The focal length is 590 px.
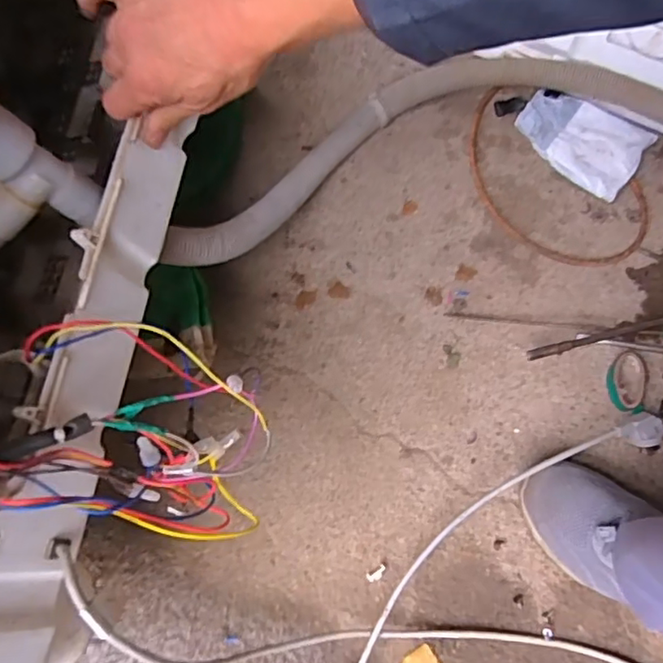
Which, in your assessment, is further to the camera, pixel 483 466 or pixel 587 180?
pixel 587 180

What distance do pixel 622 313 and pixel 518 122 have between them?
10.48 inches

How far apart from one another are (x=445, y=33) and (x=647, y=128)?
19.32 inches

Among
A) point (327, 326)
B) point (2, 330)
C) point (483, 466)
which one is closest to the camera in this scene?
point (2, 330)

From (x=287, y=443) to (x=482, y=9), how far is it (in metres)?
0.46

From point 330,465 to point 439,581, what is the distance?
0.535 ft

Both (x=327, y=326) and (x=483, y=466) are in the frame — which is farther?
(x=327, y=326)

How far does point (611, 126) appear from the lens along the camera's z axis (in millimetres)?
698

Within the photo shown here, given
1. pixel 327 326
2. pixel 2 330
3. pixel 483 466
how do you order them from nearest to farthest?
pixel 2 330 → pixel 483 466 → pixel 327 326

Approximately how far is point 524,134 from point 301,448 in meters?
0.47

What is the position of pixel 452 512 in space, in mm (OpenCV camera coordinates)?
(131, 191, 598)

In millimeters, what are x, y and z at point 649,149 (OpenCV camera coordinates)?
(396, -224, 693)

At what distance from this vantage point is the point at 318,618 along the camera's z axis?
0.58 meters

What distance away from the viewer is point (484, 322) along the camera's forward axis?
0.66 m

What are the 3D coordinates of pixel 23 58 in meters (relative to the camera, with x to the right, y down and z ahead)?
(-0.318, -0.286, 0.679)

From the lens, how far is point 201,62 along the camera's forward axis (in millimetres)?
408

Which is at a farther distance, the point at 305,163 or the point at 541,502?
the point at 305,163

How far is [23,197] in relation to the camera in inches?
17.01

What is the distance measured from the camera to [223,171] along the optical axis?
728 mm

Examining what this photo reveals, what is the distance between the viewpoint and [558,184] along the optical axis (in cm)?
70.2

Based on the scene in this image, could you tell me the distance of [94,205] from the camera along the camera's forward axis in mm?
465

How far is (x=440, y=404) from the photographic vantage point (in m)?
0.64

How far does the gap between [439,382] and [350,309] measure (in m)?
0.13
